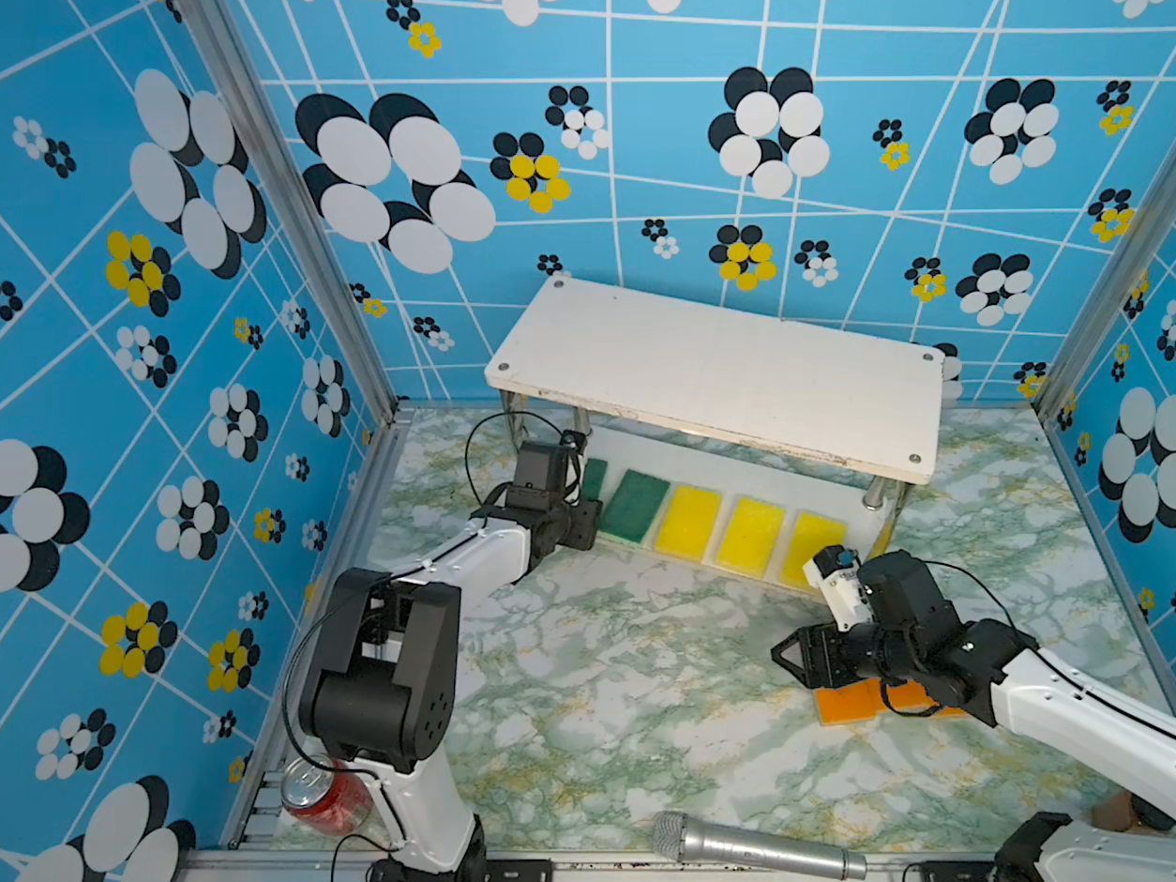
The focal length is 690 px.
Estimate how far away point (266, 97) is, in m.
0.860
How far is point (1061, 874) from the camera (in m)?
0.616
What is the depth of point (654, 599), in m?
0.990
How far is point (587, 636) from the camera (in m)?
0.954
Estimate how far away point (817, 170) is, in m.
0.947
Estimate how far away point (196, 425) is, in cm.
79.9
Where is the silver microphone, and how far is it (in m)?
(683, 836), 0.755 m
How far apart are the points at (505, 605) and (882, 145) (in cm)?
81.4
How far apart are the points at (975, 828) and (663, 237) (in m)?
0.875
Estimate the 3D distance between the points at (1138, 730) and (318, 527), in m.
1.050
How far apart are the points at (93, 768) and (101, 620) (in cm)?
13.9
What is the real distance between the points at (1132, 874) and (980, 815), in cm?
27.5
